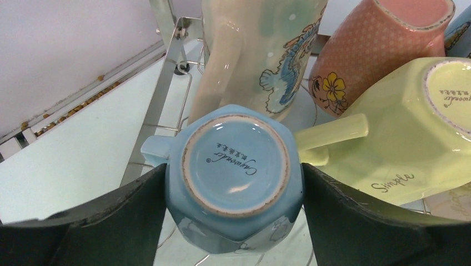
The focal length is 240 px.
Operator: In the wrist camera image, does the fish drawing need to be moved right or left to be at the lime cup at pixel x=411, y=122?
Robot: right
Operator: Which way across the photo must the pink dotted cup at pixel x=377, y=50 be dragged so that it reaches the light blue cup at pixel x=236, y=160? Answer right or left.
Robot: left
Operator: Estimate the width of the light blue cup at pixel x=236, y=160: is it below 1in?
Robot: No
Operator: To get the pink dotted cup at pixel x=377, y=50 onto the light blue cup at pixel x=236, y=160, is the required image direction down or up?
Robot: down
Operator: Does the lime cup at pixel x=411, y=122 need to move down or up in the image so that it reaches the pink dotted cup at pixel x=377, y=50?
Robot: up
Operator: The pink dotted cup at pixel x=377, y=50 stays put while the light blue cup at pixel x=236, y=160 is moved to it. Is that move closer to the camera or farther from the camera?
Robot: farther
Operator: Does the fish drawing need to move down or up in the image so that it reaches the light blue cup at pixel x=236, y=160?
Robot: down
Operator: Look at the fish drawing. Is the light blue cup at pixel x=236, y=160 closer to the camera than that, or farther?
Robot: closer
